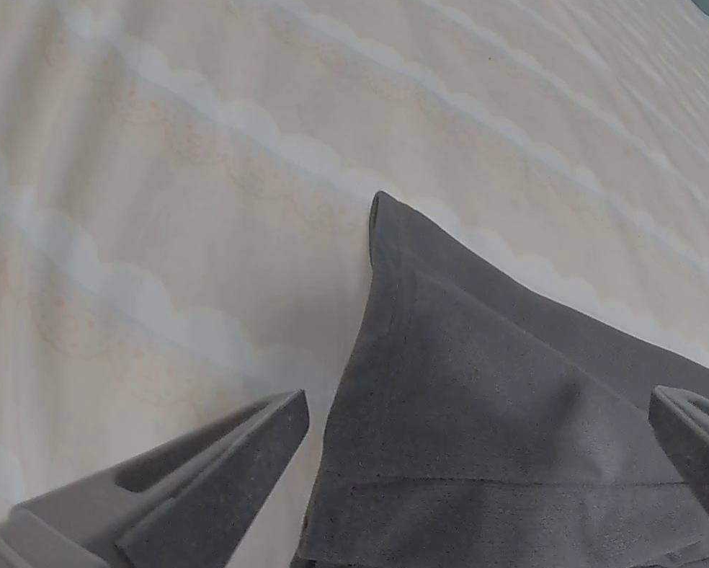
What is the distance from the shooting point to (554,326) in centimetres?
14.9

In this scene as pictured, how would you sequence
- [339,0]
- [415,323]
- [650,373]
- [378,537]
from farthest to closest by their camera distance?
[339,0] > [650,373] > [415,323] > [378,537]

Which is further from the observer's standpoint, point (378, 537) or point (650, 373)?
point (650, 373)

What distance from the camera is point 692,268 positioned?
195mm

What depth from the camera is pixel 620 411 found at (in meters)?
0.132

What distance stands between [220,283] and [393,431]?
73mm

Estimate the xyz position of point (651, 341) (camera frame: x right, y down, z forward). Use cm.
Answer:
(16.1, 4.0, 16.7)

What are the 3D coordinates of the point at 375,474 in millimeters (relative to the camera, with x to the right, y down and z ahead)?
(4, 60, 117)

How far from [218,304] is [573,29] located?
346 mm

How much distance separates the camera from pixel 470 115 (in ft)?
0.582

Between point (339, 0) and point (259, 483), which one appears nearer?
point (259, 483)

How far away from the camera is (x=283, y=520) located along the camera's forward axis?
11.3cm

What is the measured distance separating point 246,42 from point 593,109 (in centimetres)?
23.1

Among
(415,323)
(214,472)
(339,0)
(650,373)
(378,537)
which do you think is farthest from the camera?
(339,0)

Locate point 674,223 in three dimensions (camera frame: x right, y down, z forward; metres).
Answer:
(0.227, -0.037, 0.203)

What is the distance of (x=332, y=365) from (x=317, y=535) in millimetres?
54

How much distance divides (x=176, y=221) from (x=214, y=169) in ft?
0.078

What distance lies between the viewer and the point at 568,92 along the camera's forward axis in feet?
0.686

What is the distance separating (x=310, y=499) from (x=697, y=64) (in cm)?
71.8

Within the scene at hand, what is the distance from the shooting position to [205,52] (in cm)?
14.9

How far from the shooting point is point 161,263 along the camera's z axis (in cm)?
12.5

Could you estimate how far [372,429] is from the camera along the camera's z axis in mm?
122

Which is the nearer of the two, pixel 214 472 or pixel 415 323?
pixel 214 472
